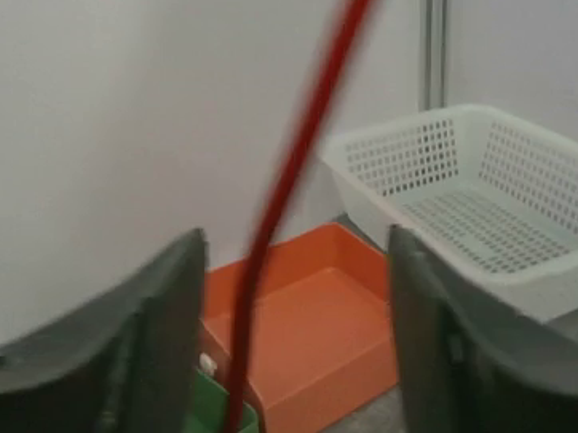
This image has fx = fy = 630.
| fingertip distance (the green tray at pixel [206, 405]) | 38.8 cm. |
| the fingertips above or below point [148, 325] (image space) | Above. |
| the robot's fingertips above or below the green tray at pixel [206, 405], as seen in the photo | Above. |
